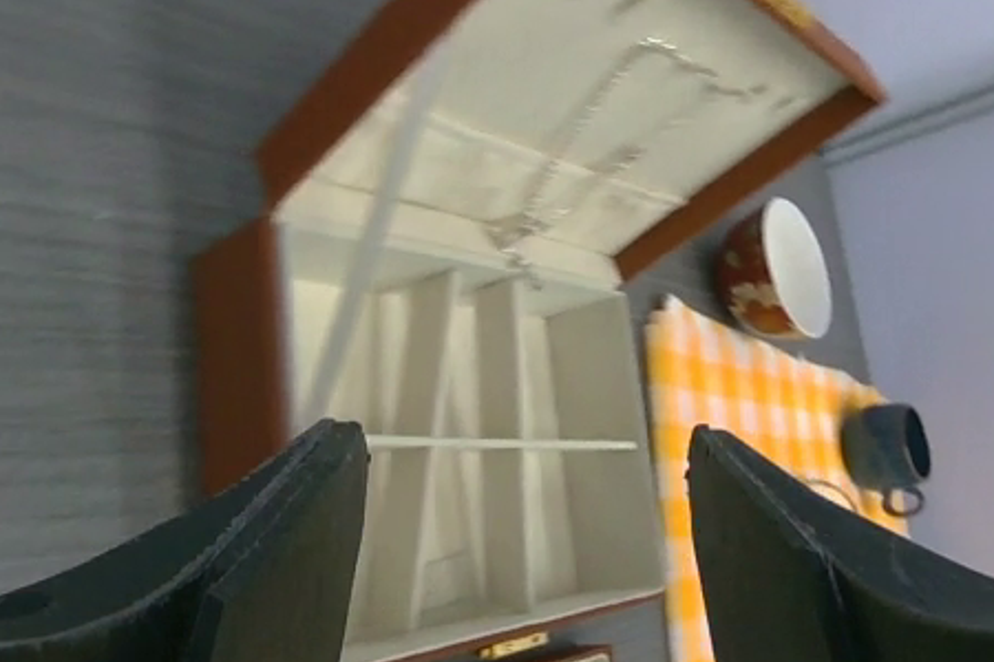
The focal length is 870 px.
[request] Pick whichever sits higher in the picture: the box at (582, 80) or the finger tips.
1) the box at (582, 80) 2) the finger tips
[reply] 1
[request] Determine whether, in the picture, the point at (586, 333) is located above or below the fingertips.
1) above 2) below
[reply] 1
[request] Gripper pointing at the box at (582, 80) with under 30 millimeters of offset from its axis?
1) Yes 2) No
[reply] 2
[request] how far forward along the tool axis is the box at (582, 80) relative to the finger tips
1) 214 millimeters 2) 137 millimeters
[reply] 1
